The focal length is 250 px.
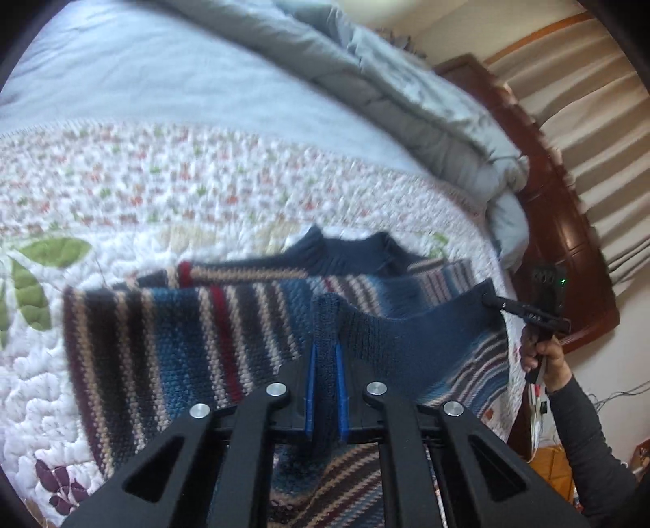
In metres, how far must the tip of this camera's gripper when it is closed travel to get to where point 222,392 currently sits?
0.079

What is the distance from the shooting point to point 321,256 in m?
0.257

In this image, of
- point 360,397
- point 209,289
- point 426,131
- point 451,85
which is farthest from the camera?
point 451,85

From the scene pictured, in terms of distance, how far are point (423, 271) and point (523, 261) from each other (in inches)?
37.25

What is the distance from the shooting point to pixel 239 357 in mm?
157

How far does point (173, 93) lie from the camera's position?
0.795ft

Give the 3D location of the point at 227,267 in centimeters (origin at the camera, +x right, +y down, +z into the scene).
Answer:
(-7.6, -0.7, 18.5)

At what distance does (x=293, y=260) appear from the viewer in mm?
229

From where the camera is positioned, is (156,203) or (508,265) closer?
(156,203)

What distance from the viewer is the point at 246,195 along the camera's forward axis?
24.7 cm

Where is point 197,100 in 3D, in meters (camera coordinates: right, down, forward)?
(-0.188, -0.260, 0.265)

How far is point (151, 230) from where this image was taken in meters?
0.170

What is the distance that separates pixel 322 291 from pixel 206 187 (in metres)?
0.157

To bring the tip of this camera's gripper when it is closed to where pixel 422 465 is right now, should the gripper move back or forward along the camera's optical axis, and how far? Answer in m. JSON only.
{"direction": "back", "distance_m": 0.087}

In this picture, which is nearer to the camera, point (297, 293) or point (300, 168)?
point (297, 293)

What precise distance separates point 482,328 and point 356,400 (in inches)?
15.13

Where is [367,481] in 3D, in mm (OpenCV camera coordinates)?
(39, 186, 167)

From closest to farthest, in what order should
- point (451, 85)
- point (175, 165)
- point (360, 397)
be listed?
point (360, 397) < point (175, 165) < point (451, 85)

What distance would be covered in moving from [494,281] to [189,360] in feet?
2.659

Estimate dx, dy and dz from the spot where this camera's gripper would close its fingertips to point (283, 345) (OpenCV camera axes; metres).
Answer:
(-0.030, 0.017, 0.049)

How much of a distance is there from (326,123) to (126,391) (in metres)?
0.512

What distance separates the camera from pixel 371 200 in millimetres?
387

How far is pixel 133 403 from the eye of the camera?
4.01 inches

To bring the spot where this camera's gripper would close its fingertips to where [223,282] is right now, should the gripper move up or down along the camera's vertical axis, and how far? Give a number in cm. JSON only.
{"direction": "up", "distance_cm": 3.1}

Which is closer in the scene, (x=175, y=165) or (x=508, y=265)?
(x=175, y=165)

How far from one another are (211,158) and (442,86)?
2.623 ft

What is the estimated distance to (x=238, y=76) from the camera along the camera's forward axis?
1.115 feet
